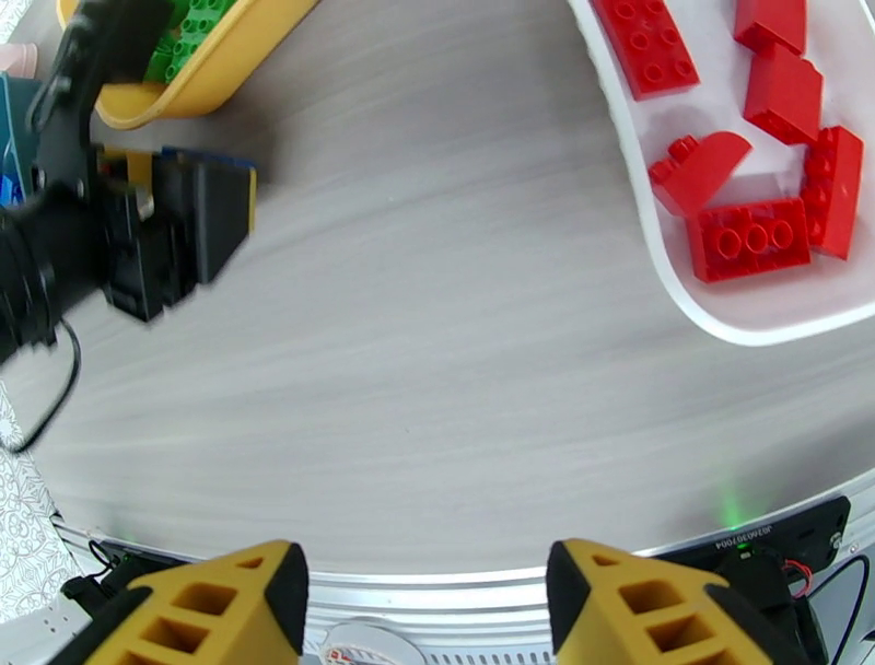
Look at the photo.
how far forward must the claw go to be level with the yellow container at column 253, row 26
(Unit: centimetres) 15.4
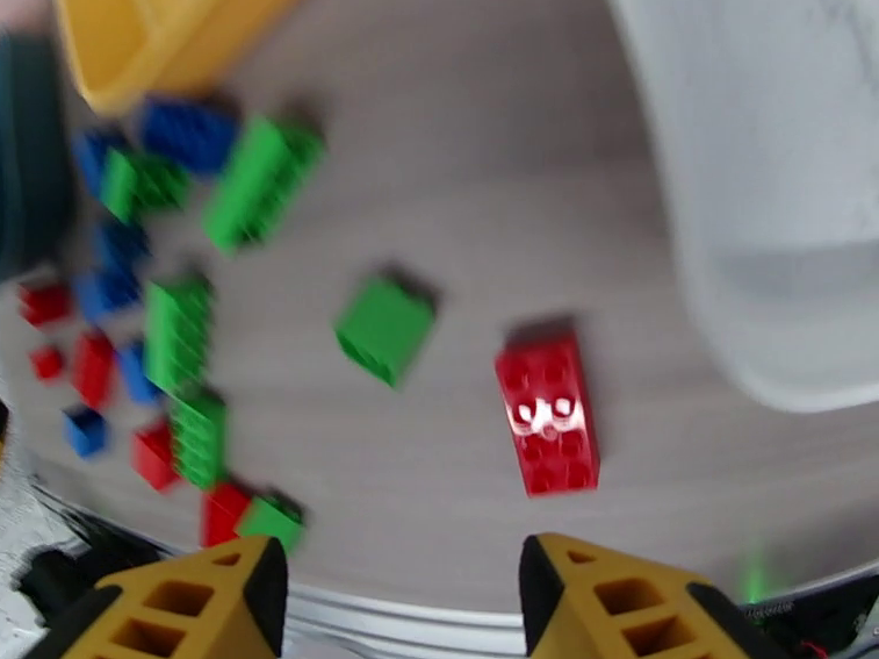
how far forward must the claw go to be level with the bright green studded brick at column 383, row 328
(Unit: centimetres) 11.5
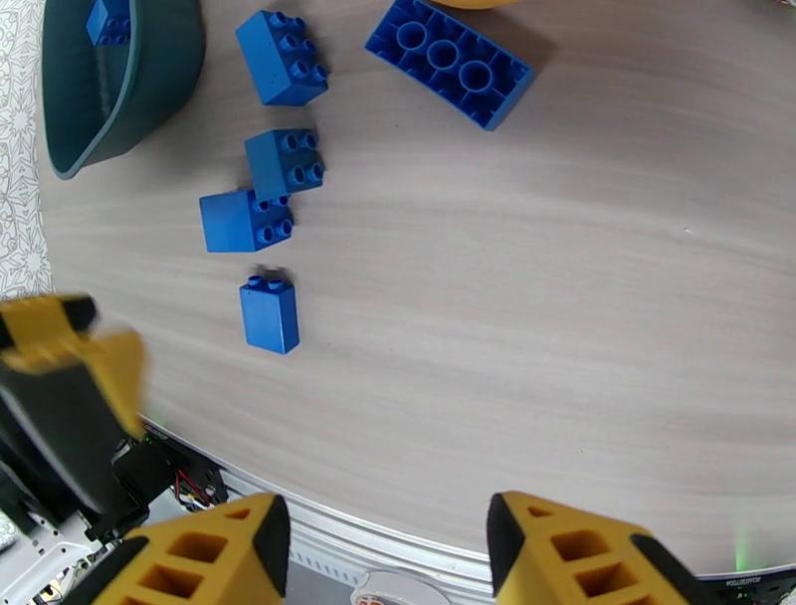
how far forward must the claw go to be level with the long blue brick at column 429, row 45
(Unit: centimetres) 11.6
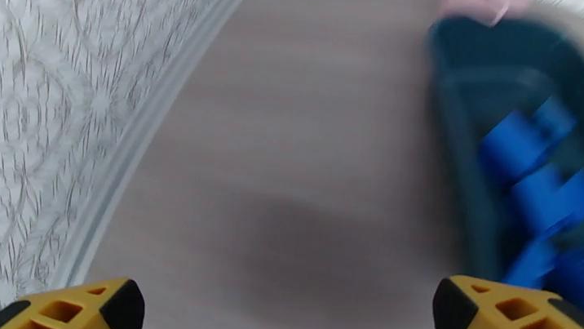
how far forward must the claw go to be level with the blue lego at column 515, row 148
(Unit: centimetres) 10.8
